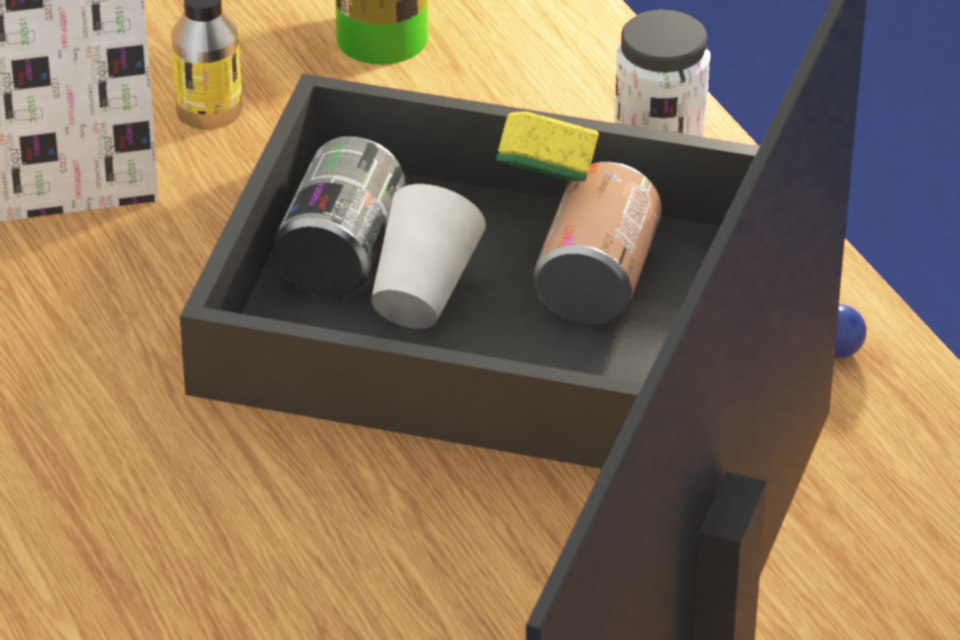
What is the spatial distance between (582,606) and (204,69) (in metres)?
1.056

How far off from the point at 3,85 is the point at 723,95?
5.369ft

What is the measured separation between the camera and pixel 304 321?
8.419ft

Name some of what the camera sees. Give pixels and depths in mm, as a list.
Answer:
- can [598, 244]: 2520 mm

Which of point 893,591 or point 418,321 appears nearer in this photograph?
point 893,591

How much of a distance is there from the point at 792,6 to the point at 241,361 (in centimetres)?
187.9

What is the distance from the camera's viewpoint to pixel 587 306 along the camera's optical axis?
2547 mm

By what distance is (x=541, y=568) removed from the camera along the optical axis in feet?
7.783

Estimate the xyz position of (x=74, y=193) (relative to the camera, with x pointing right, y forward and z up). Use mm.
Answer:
(-311, 2657, 97)

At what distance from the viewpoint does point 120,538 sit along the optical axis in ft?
7.854

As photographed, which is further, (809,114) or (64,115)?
(64,115)

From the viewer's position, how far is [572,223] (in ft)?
8.339

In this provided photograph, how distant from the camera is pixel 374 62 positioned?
2.815 meters

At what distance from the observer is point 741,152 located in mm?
2606

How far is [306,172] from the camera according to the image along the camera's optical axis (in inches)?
103.11

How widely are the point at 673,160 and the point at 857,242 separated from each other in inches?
50.33

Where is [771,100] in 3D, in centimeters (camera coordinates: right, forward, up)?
(34.2, 407.5, 25.8)
